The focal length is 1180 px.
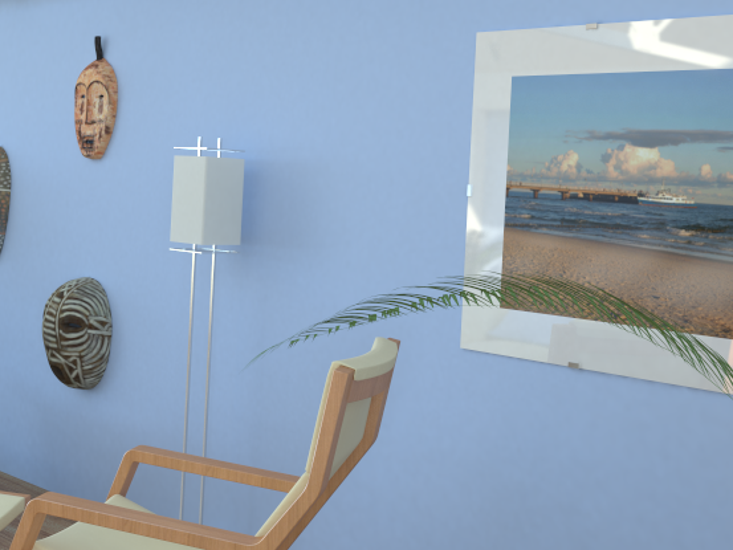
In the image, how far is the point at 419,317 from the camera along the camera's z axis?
3.65 metres

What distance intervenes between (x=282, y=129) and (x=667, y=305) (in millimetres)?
1535

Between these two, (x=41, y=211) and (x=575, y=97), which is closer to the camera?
(x=575, y=97)

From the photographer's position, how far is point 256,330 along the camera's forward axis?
163 inches

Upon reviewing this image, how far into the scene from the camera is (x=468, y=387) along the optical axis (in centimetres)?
353

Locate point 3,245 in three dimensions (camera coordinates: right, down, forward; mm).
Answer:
(-1662, -131, 5286)

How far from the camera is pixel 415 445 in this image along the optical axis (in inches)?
145

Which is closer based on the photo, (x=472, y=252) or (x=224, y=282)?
(x=472, y=252)

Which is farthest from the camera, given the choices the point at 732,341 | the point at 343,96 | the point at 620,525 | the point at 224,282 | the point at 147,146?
the point at 147,146

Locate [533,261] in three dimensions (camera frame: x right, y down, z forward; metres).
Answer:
(0.47, -0.04, 3.36)

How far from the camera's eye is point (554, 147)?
3.30 meters

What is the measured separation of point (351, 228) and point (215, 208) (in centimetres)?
50

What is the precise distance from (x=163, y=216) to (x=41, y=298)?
92 centimetres

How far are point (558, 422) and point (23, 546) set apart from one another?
4.81 ft

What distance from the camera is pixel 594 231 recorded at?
127 inches

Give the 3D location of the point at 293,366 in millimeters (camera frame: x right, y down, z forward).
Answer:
(-250, 310, 4027)

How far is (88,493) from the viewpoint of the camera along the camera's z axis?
15.9 feet

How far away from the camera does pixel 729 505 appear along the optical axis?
301cm

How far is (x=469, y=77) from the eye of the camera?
3.50 meters

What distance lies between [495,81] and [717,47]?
678 mm

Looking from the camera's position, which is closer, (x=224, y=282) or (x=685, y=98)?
(x=685, y=98)

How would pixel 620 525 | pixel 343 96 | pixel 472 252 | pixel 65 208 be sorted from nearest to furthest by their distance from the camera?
pixel 620 525
pixel 472 252
pixel 343 96
pixel 65 208

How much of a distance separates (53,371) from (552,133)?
2.46m
